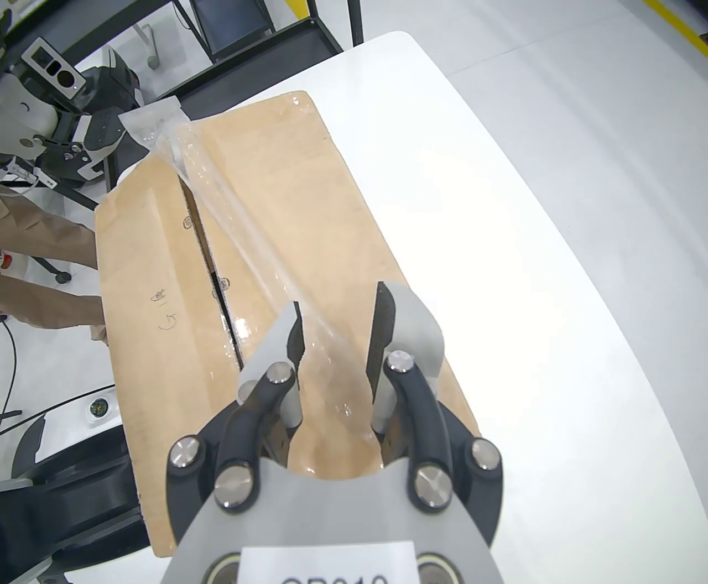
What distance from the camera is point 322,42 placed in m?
0.746

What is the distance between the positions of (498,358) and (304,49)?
0.958 m

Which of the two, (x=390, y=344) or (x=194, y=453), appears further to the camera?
(x=390, y=344)

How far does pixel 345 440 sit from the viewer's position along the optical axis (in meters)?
0.167

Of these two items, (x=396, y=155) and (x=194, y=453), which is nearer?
(x=194, y=453)

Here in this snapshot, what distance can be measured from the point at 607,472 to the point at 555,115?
1296 mm

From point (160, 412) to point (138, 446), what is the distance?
0.032 meters

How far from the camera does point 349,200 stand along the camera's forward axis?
20.3 centimetres

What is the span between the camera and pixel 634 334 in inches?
31.93

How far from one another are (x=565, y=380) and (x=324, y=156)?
0.349 m

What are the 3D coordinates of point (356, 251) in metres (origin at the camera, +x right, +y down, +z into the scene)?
(0.006, -0.027, 0.191)

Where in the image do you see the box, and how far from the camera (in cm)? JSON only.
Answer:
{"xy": [324, 229], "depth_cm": 19.7}

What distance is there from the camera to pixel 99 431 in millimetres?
557

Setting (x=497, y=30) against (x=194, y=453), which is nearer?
(x=194, y=453)

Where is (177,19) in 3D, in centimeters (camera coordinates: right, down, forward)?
(-101.4, -163.1, 143.1)

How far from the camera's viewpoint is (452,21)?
1176 mm

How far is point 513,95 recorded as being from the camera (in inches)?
41.22

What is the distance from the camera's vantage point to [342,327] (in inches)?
7.00
